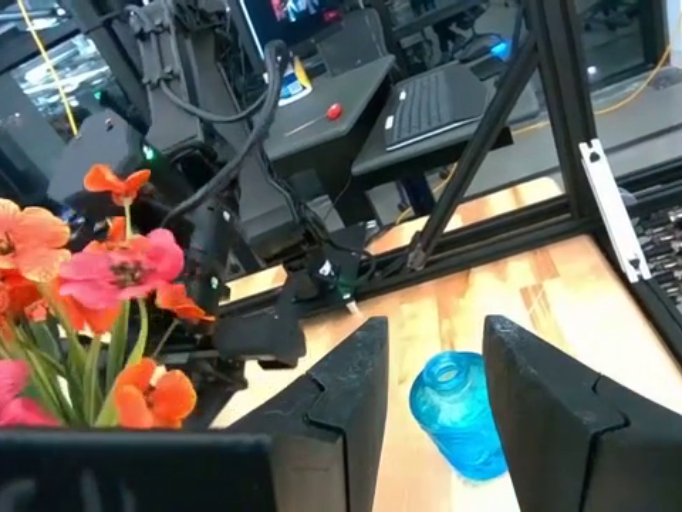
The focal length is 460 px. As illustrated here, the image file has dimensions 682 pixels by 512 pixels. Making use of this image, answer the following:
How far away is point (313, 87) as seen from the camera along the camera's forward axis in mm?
1365

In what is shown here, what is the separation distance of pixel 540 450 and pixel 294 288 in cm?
58.2

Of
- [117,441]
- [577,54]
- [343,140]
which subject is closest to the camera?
[117,441]

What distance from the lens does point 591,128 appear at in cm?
45.5

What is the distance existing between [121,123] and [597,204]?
441 millimetres

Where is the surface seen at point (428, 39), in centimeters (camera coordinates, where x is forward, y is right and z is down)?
(313.6, 60.7, -149.5)

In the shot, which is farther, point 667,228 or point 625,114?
point 625,114

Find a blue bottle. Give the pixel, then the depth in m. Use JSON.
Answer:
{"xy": [461, 413], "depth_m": 0.297}

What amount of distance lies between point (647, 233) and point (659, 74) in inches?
117.27

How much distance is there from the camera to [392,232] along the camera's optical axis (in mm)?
723

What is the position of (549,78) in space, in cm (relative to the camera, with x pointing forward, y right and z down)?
(43.8, 20.6, -17.5)

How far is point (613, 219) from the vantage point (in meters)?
0.44

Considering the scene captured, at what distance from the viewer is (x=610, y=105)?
2.67m

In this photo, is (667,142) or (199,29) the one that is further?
(667,142)

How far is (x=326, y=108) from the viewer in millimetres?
1050

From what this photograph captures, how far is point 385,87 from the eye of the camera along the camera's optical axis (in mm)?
1128

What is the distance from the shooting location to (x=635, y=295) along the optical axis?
16.33 inches

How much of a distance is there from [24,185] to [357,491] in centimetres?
443.0
